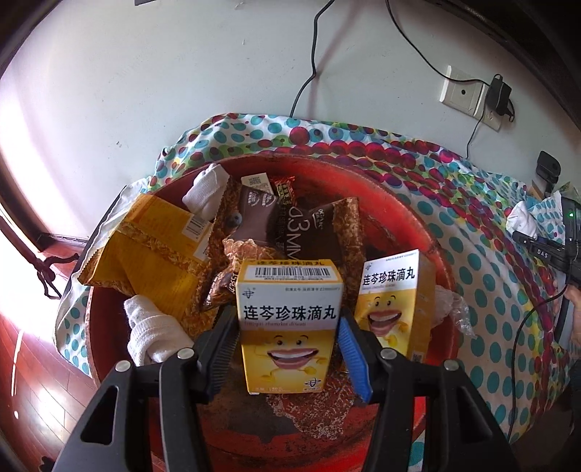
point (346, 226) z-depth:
7.3 in
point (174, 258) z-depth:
6.9 in
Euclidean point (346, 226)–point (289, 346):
4.5 in
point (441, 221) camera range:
9.6 in
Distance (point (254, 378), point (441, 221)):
11.2 in
